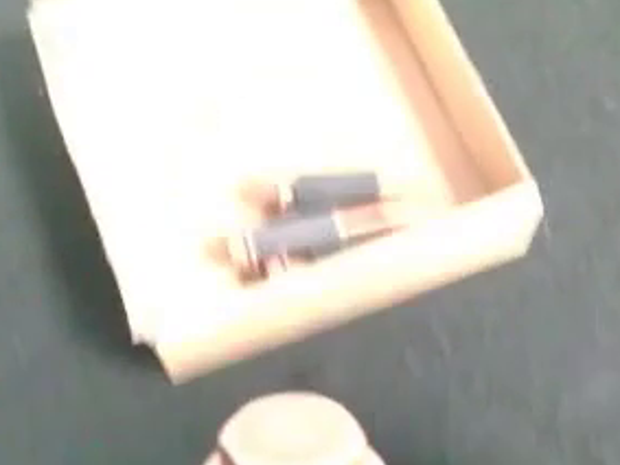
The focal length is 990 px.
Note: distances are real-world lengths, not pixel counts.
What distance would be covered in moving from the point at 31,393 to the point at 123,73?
0.133m

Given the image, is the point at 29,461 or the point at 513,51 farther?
the point at 513,51

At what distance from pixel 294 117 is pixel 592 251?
0.428 feet

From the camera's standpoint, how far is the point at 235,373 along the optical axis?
1.213 feet

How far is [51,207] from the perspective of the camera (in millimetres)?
403

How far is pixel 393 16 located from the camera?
16.76 inches

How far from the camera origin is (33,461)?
0.355 metres

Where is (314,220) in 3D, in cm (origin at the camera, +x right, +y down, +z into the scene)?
(0.2, -0.5, 38.6)

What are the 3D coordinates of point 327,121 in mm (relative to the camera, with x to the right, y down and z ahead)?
(7, -44, 405)

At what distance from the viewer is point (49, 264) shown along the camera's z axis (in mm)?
391

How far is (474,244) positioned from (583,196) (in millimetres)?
62

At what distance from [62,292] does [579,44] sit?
23.9 centimetres

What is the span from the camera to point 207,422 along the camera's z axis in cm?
36.1

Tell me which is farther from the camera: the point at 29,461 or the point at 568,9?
the point at 568,9

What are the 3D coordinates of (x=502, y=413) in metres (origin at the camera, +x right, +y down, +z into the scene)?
(0.072, 0.067, 0.362)

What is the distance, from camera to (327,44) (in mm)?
419

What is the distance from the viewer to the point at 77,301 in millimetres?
384

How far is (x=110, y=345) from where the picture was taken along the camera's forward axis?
376 mm

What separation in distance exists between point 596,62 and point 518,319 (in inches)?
4.89

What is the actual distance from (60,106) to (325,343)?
0.134m
